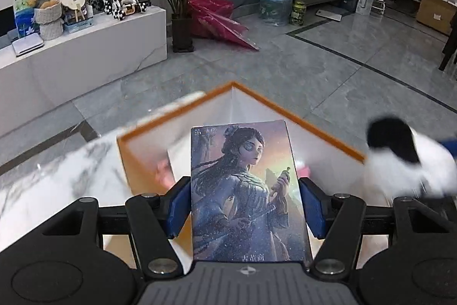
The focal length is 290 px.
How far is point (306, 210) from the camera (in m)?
0.12
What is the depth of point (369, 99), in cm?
145.2
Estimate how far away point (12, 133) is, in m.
0.96
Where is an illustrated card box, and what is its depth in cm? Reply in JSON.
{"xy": [246, 207], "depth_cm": 12.3}
